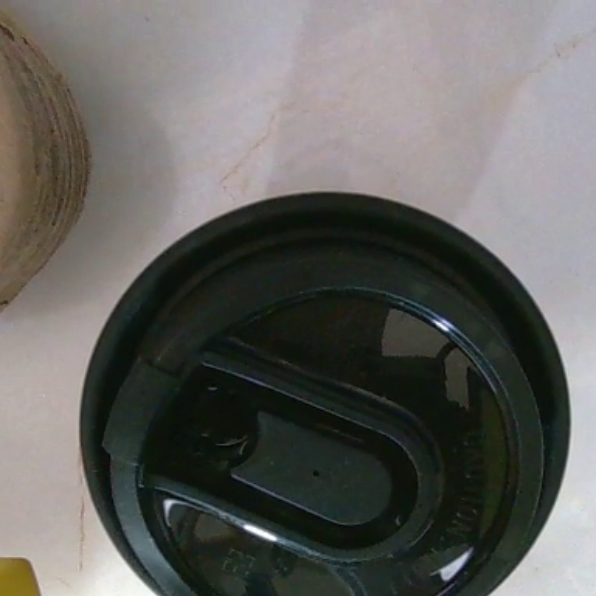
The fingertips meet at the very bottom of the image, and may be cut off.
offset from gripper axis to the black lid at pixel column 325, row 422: 3 mm left, 22 mm up
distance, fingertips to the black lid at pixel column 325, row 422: 26 mm
